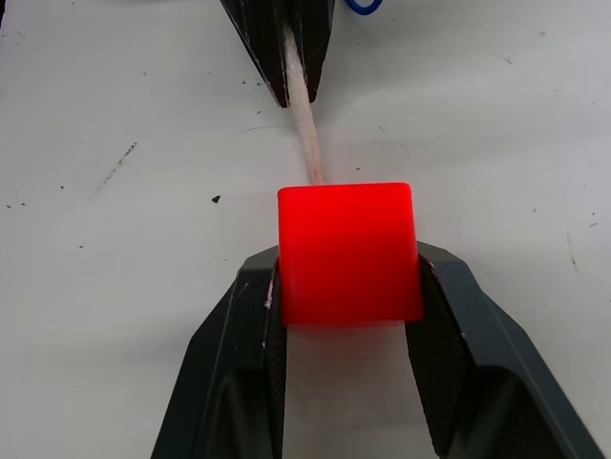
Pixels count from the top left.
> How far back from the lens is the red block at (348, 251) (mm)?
77 mm
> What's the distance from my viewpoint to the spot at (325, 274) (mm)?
76 mm
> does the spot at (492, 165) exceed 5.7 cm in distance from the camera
yes
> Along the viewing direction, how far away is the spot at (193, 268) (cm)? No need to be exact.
10 cm
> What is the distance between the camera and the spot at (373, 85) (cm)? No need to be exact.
12 cm
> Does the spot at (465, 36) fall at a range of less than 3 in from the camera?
no
